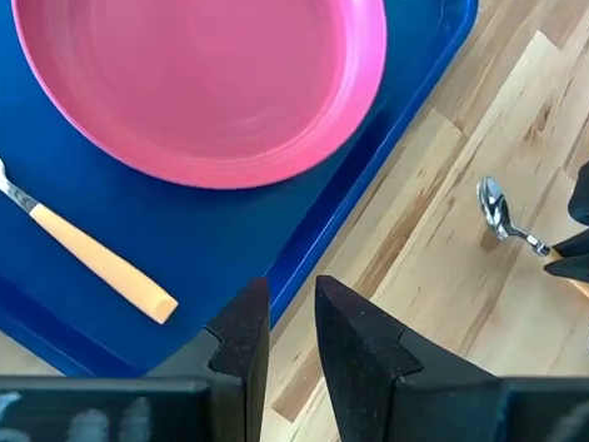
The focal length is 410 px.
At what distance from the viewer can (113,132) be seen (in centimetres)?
24.5

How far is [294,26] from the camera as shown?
12.43 inches

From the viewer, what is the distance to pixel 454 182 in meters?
0.363

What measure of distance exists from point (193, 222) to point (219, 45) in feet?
0.431

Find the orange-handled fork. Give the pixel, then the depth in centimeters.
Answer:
(31, 210), 24.3 centimeters

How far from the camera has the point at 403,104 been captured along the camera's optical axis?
0.334 meters

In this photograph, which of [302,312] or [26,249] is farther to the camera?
[302,312]

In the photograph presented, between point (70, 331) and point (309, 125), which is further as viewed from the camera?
point (309, 125)

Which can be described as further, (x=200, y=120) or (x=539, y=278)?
(x=539, y=278)

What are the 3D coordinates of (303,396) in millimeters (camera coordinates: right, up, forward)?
(6, -129, 298)

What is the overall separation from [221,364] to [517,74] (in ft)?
1.428

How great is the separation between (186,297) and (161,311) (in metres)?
0.023

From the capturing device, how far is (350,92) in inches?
12.12

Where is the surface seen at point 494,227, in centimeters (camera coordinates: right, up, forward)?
(16.7, -0.5, 35.5)

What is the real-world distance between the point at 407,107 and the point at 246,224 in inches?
6.25

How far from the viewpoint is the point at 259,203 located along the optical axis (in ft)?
0.990

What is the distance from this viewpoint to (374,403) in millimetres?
67

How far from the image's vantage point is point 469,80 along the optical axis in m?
0.381
